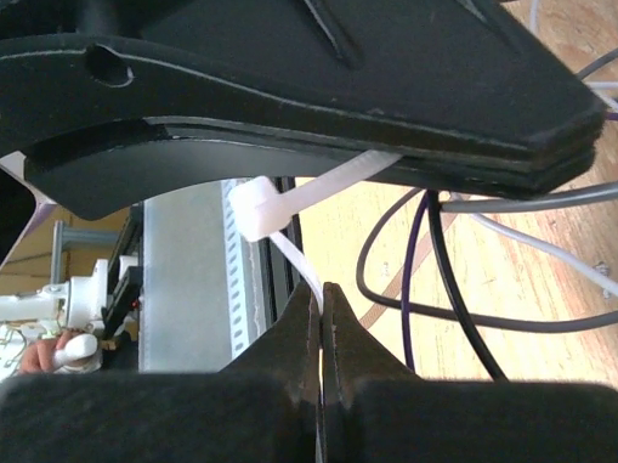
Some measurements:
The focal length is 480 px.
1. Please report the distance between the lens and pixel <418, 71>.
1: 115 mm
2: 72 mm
2
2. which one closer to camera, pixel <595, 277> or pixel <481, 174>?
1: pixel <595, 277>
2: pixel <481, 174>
2
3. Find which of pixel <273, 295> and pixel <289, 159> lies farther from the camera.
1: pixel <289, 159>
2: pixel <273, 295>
2
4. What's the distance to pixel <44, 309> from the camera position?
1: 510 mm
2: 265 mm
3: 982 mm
3
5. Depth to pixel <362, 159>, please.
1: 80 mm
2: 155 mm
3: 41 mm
1
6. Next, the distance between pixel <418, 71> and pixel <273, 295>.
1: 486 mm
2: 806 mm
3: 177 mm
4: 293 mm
4
